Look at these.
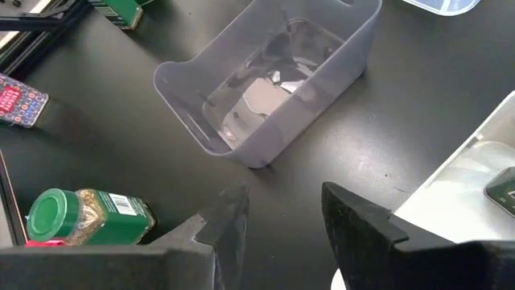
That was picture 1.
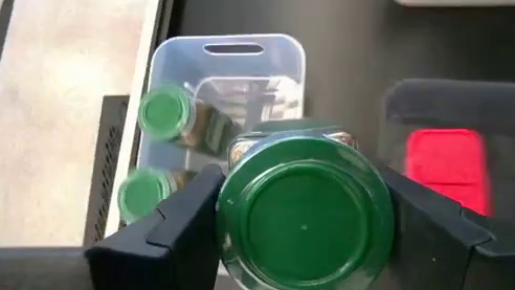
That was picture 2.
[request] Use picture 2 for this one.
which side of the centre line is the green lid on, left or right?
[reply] left
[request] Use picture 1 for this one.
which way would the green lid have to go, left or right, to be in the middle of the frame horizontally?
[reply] right
